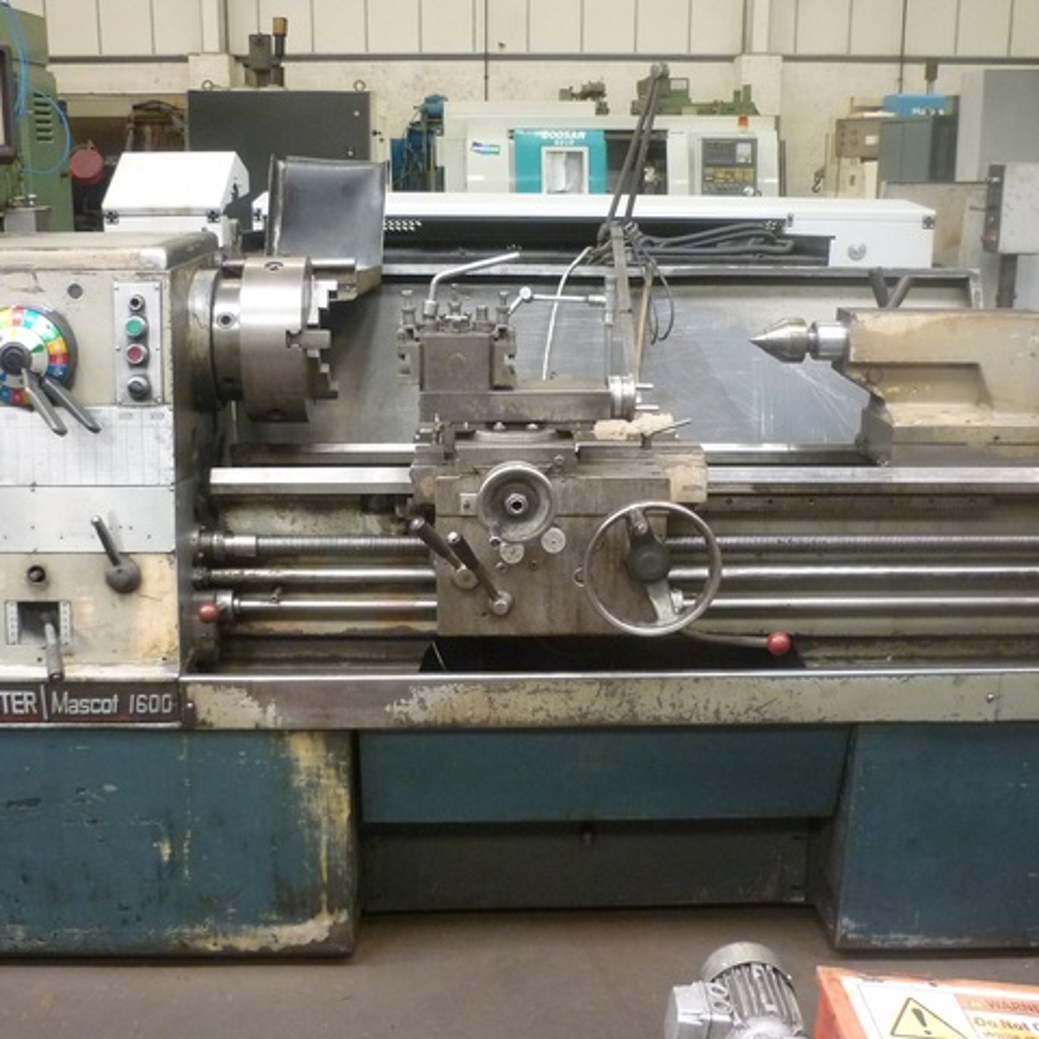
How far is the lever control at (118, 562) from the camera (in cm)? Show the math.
Edges: (101, 518), (120, 595)
Actual size ≈ 13.6 cm
Size in the image = √((120 − 101)² + (595 − 518)²) = 79 px
Focal length ≈ 1320 px
Depth = focal length × actual size ÷ size in the image = 1320 × 13.6 ÷ 79 = 227.2 cm
